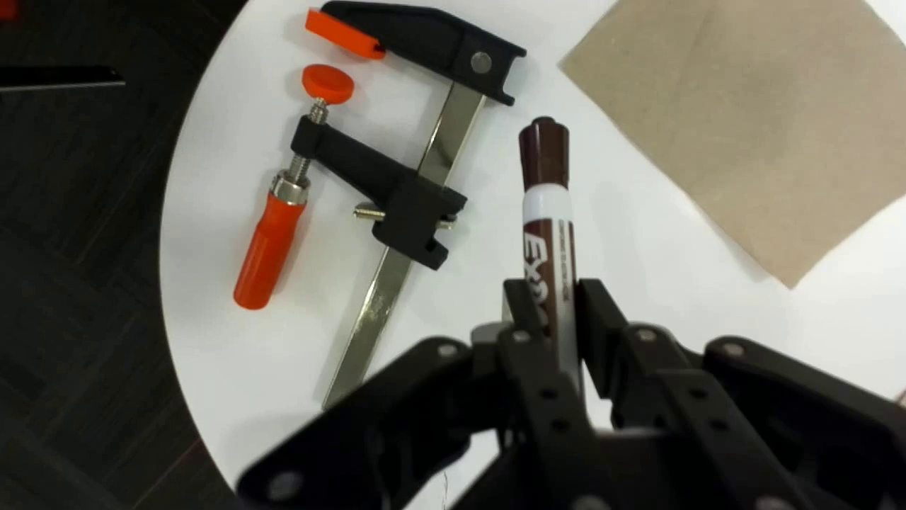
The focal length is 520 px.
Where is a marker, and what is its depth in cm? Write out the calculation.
Position in the image: (548, 253)
Edges: (523, 258), (574, 255)
Size in the image = √((574 − 523)² + (258 − 255)²) = 51 px
Actual size ≈ 1.6 cm
Distance from the camera = focal length × actual size ÷ size in the image = 520 × 1.6 ÷ 51 = 16.3 cm
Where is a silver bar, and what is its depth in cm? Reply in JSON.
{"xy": [463, 103], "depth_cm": 25.2}
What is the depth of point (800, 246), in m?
0.27
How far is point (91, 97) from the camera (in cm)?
109.5
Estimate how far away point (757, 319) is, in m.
0.28
